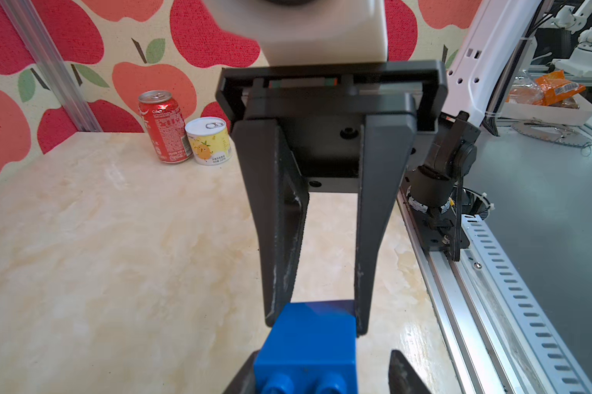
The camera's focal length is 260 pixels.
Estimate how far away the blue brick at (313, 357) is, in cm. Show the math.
Actual size ~ 3.0 cm
Opposite edges: (256, 359), (355, 356)
Size in pixels = sqrt((355 - 256)**2 + (359 - 356)**2) = 99 px
Depth = focal length * actual size / size in pixels = 260 * 3.0 / 99 = 7.9 cm
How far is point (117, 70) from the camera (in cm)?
60.1
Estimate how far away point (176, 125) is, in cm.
48.1
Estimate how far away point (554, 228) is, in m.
0.424
